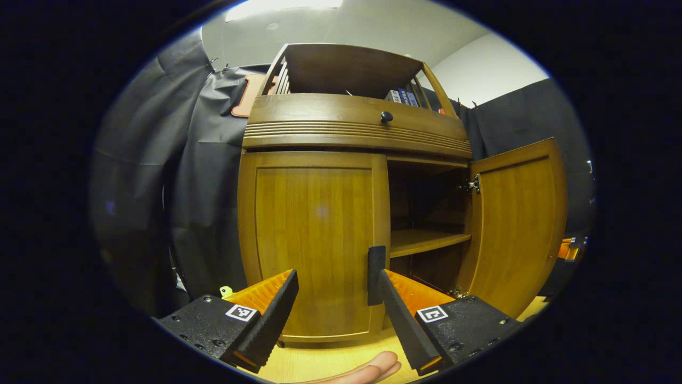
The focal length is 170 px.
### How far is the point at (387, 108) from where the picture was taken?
6.0 inches.

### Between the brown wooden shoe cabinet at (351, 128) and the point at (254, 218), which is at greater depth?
The brown wooden shoe cabinet at (351, 128).

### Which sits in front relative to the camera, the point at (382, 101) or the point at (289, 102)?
The point at (289, 102).

